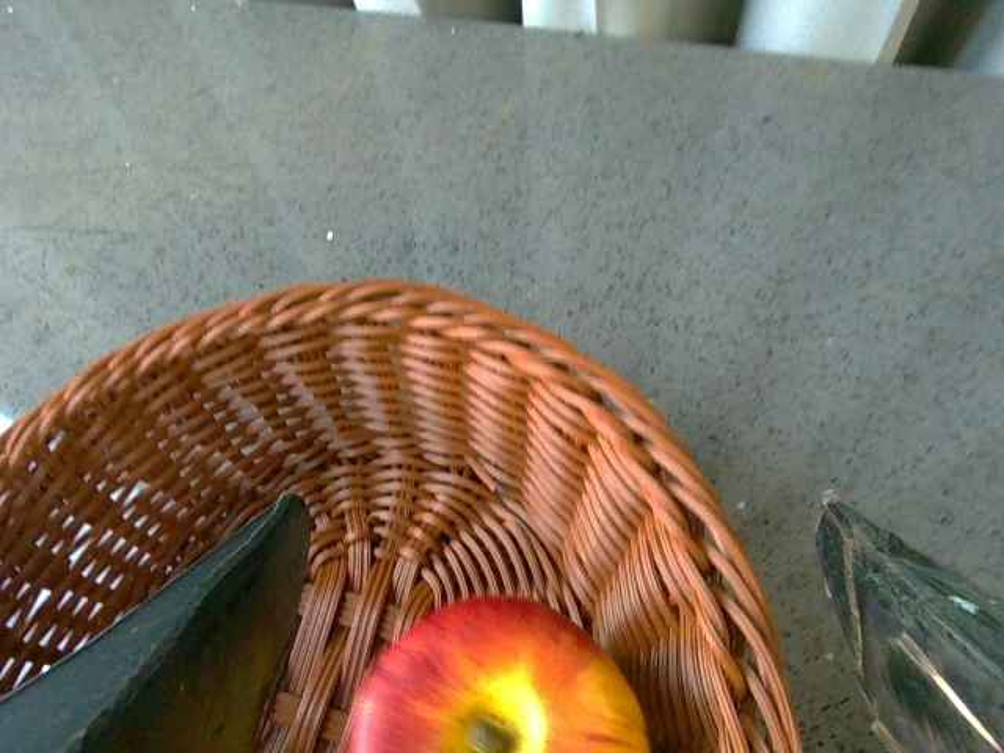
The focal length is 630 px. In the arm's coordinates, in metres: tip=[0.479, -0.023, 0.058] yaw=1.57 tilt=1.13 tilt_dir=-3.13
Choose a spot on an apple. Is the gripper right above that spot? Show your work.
Apple: at (493, 675)
Where the gripper would land: (538, 608)
Gap right in the picture ≈ -0.011 m
Gap up in the picture ≈ -0.015 m
Picture right, in the arm's axes = (cos(yaw), sin(yaw)) = (cos(1.57), sin(1.57)) = (0.001, 1.000)
Picture up, in the arm's axes = (-sin(yaw), cos(yaw)) = (-1.000, 0.001)
Move = gap right · picture right + gap up · picture up = -0.011 · (0.001, 1.000) + (-0.015) · (-1.000, 0.001) = (0.015, -0.011) m
New position = tip + move = (0.479, -0.023) + (0.015, -0.011) = (0.494, -0.034) m
Distance to move = √(0.015² + (-0.011)²) = 0.019 m
Lined up (within 0.02 m)? 0.019 < 0.02, so yes
